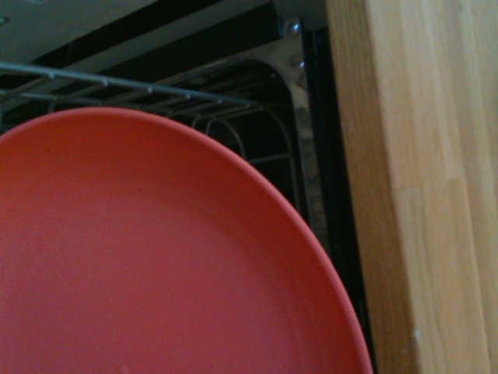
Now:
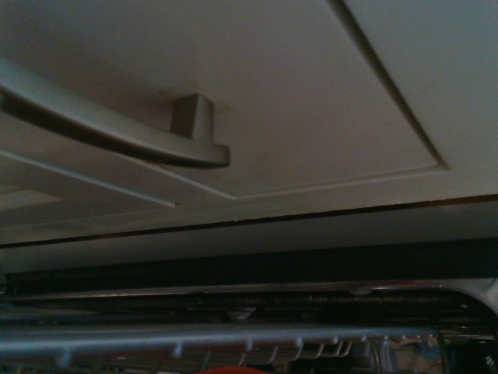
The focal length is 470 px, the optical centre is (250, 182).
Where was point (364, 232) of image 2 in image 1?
[177, 20]
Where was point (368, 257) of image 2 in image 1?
[189, 44]
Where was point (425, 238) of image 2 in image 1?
[221, 15]
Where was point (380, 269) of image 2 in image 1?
[197, 53]
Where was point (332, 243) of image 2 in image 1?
[162, 38]
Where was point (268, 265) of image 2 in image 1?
[125, 70]
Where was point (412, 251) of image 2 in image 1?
[215, 29]
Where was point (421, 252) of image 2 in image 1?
[222, 29]
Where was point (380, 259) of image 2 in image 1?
[196, 43]
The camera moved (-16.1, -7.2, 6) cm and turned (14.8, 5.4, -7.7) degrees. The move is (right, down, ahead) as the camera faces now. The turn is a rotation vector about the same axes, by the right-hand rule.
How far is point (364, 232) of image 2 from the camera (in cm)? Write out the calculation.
Same point in image 1: (177, 20)
Lens distortion: small
Without the rotation = (177, 20) rotated by (-14.8, -5.4, 7.7) degrees = (150, 135)
Shift in x = 150 − 364 = -214 px
Pixels from centre = 150 − 250 = -100 px
Depth = (focal length × move right − pixels from centre × move ahead) / shift = (470 × (-16.1) − (-100) × 6) / (-214) = (-7567 − (-600)) / (-214) = -6967 / (-214) = 32.6 cm
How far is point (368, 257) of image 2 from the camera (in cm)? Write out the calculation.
Same point in image 1: (189, 44)
Lens distortion: small
Without the rotation = (189, 44) rotated by (-14.8, -5.4, 7.7) degrees = (157, 158)
Shift in x = 157 − 368 = -211 px
Pixels from centre = 157 − 250 = -93 px
Depth = (focal length × move right − pixels from centre × move ahead) / shift = (470 × (-16.1) − (-93) × 6) / (-211) = (-7567 − (-558)) / (-211) = -7009 / (-211) = 33.2 cm
